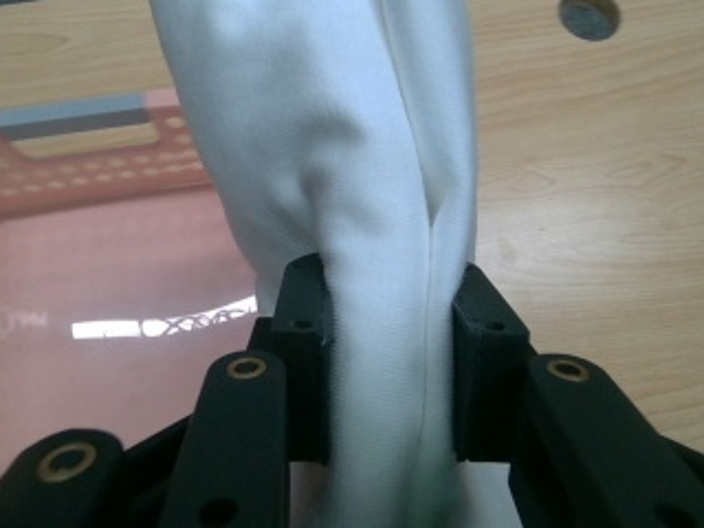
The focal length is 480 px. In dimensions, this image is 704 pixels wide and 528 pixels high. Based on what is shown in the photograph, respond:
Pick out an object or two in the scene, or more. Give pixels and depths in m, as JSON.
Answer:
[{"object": "pink basket", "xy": [38, 320], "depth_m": 0.296}, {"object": "wooden table", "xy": [643, 221], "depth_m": 0.338}, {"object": "white cloth", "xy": [357, 188], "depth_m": 0.080}]

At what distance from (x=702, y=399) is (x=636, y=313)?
0.212 feet

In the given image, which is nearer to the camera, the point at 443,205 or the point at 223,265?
the point at 443,205

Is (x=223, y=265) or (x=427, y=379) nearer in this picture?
(x=427, y=379)

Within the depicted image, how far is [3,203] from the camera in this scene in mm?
303

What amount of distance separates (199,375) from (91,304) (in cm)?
8.5

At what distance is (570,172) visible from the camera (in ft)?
1.133

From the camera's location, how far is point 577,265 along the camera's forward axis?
32.7 centimetres

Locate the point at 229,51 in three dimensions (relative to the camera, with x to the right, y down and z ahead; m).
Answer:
(-0.023, -0.039, 0.087)

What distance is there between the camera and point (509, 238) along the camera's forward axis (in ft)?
1.081

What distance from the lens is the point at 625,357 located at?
1.025 ft

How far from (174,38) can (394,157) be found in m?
0.055

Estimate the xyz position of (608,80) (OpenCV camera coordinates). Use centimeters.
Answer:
(19.6, -14.1, 36.8)

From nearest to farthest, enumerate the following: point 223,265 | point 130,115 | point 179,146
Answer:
point 130,115, point 179,146, point 223,265

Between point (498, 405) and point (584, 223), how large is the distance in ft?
0.964

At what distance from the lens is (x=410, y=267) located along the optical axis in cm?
8.1

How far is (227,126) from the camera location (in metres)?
0.091

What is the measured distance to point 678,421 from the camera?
0.303m
